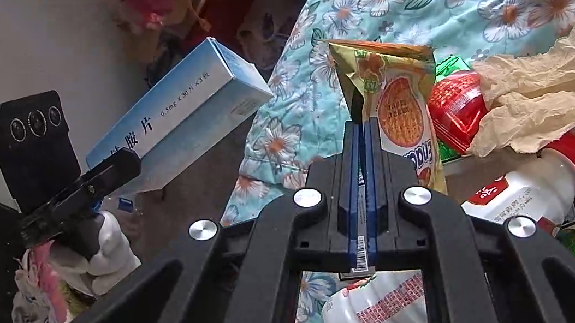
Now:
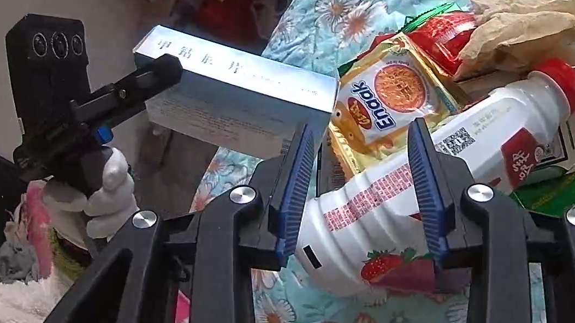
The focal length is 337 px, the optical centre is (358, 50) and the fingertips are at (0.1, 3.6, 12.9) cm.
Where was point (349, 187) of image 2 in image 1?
[377, 284]
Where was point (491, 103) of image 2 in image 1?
[511, 194]
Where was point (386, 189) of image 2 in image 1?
[413, 288]
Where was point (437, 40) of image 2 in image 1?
[447, 109]
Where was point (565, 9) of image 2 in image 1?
out of view
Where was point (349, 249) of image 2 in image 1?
out of view
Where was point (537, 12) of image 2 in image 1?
[547, 95]
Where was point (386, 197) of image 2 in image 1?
[415, 297]
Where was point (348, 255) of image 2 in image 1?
out of view
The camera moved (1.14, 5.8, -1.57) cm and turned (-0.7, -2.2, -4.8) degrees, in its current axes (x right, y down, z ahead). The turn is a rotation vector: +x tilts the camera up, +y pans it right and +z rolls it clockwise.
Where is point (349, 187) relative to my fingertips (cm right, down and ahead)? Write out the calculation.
Same point in image 1: (377, 284)
Lens distortion: too large to triangulate
Estimated depth ~ 17.3 cm
Right of the camera ~ -0.5 cm
Down from the camera ~ 7.5 cm
Offset = (right, down, depth) - fingertips = (-0.5, 7.5, 17.3) - (0.1, 3.6, 12.9) = (-0.6, 3.9, 4.4) cm
Would closing now pinch that exact spot? no
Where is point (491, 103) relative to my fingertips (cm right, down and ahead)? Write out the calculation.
Same point in image 1: (511, 194)
Lens distortion: too large to triangulate
Estimated depth ~ 17.8 cm
Right of the camera ~ 7.5 cm
Down from the camera ~ 3.0 cm
Offset = (right, down, depth) - fingertips = (7.5, 3.0, 17.8) - (0.1, 3.6, 12.9) = (7.4, -0.6, 4.9) cm
Would closing now pinch that exact spot? no
